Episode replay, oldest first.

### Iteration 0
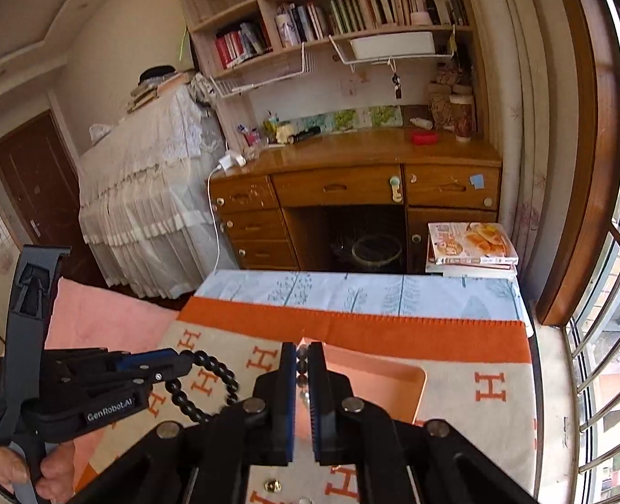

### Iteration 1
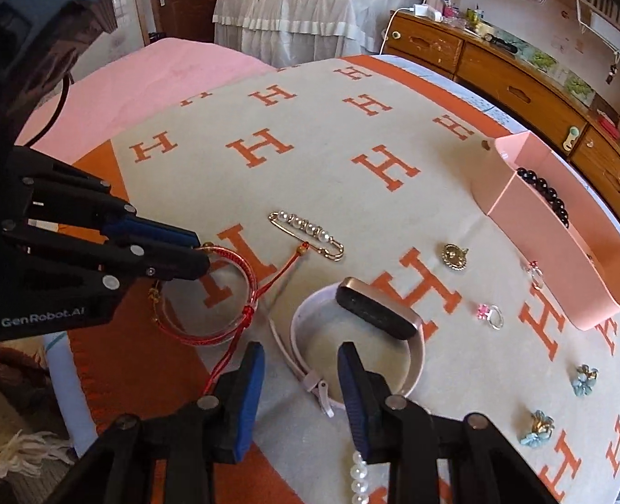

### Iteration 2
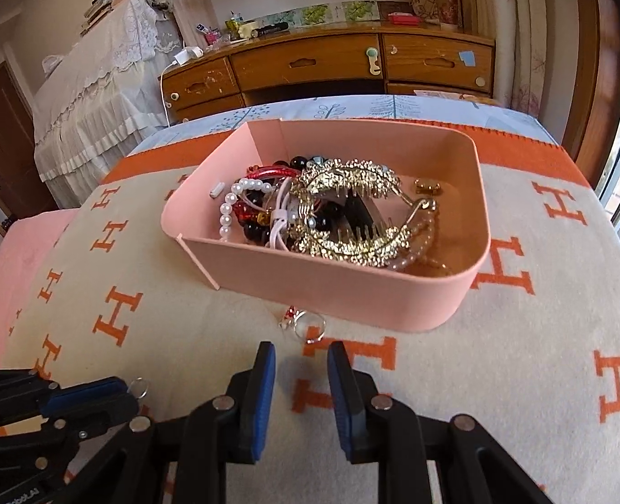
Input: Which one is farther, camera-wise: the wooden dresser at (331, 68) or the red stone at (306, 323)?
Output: The wooden dresser.
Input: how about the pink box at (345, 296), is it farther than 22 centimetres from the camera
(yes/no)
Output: No.
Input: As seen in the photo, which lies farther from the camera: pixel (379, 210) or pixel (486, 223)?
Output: Pixel (379, 210).
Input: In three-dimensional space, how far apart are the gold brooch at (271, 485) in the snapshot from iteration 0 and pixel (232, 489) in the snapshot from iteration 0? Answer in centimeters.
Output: 30.3 centimetres.
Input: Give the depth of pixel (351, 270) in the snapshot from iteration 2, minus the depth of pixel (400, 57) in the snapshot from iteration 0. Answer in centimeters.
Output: -68.6 centimetres.
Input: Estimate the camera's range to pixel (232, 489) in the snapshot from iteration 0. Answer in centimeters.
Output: 4.3 centimetres.
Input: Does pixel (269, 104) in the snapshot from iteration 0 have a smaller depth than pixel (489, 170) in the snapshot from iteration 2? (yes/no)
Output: No.
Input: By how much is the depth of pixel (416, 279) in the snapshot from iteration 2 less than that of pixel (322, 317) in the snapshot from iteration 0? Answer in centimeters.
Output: 36.5 centimetres.
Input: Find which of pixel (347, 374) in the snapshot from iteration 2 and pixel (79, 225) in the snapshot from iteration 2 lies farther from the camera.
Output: Pixel (79, 225) in the snapshot from iteration 2.
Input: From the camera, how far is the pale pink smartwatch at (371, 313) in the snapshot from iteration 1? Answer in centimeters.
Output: 13.1 centimetres.
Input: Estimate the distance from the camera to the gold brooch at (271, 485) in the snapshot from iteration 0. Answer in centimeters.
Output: 24.4 centimetres.
